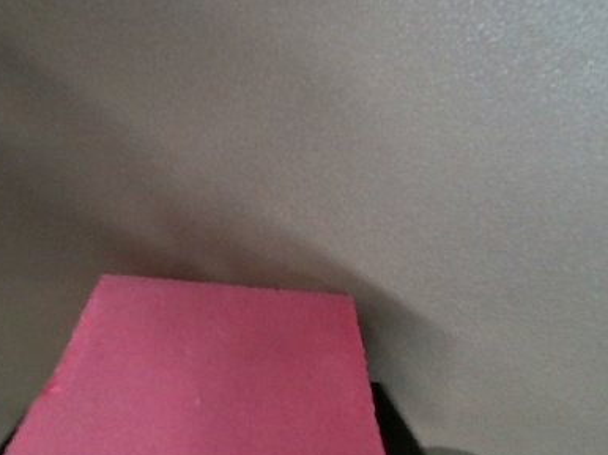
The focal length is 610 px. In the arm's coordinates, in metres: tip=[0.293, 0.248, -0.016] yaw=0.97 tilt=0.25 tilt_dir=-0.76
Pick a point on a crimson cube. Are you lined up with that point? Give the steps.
Crimson cube: pixel (199, 421)
Where the gripper would land: (218, 398)
Error right in the picture ≈ 0.003 m
Error up in the picture ≈ 0.041 m (as if seen from straight overhead; perspective puts the point's pixel below the landing spot)
Picture right, in the arm's axes = (cos(yaw), sin(yaw)) = (cos(0.97), sin(0.97)) = (0.565, 0.825)
Picture up, in the arm's axes = (-sin(yaw), cos(yaw)) = (-0.825, 0.565)
Move = error right × picture right + error up × picture up = 0.003 × (0.565, 0.825) + 0.041 × (-0.825, 0.565) = (-0.032, 0.026) m
New position = tip + move = (0.293, 0.248) + (-0.032, 0.026) = (0.261, 0.274) m
Distance to move = √((-0.032)² + 0.026²) = 0.041 m
Lined up (within 0.02 m)? 0.041 ≥ 0.02, so no
